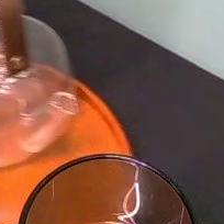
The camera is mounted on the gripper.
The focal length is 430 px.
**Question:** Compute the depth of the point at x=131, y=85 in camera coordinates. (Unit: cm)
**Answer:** 42.4

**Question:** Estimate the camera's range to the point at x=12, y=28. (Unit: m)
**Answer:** 0.263

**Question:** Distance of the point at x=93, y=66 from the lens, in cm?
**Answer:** 44.5

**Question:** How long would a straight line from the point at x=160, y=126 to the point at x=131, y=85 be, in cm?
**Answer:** 6.3

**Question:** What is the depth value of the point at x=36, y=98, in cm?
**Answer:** 30.4

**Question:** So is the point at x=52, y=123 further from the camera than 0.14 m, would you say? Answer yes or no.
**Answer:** Yes.

